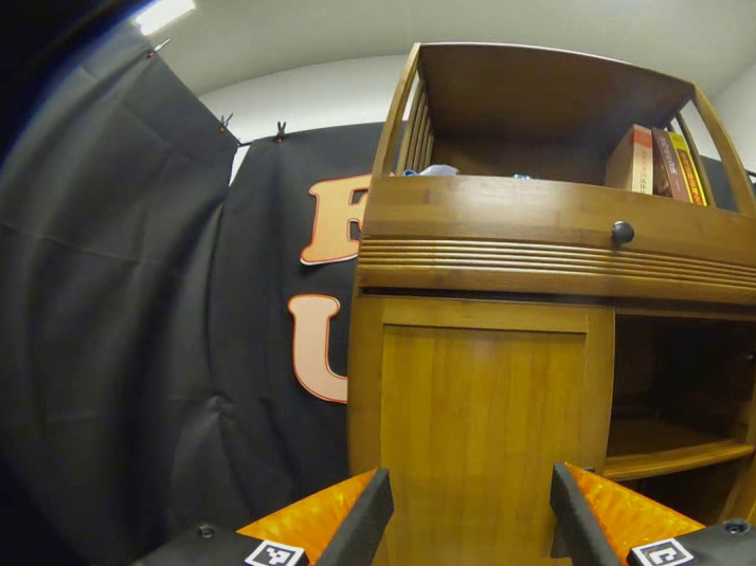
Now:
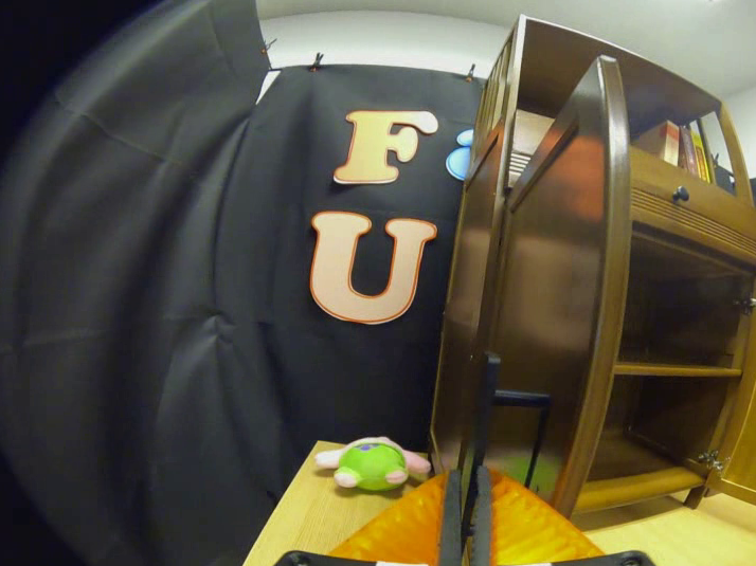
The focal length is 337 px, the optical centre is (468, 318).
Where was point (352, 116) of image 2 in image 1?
[314, 189]
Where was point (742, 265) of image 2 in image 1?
[742, 309]
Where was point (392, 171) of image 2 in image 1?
[353, 246]
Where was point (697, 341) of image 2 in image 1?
[708, 406]
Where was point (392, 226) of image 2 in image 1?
hidden
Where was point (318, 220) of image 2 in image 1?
[293, 305]
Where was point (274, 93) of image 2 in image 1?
[246, 171]
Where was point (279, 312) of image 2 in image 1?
[274, 390]
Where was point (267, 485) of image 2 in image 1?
hidden
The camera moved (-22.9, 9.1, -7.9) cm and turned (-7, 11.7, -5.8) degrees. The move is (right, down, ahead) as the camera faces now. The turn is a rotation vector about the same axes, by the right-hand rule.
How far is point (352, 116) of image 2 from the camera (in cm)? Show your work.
In image 1: (314, 189)
Lens distortion: too large to triangulate
Estimated depth ≈ 80.9 cm
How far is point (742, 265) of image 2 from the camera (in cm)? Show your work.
In image 1: (742, 309)
Lens distortion: too large to triangulate
Estimated depth ≈ 48.8 cm
